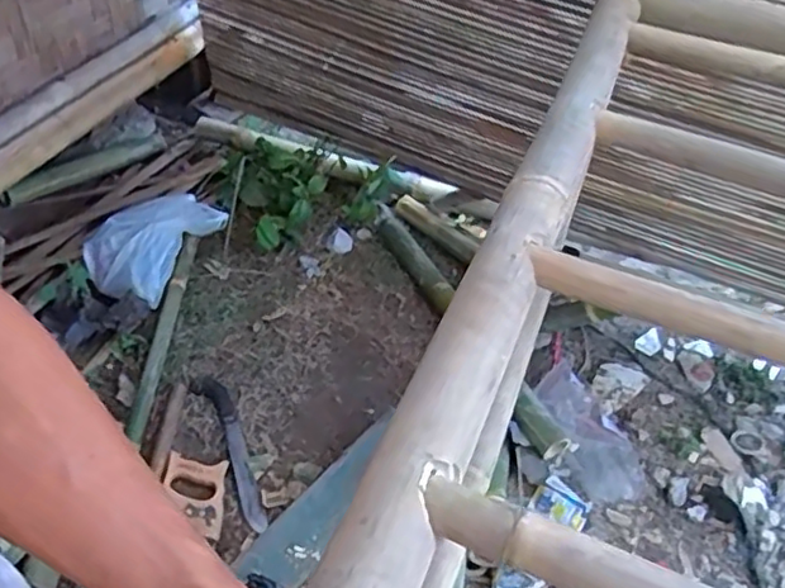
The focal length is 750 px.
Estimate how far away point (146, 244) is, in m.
1.796
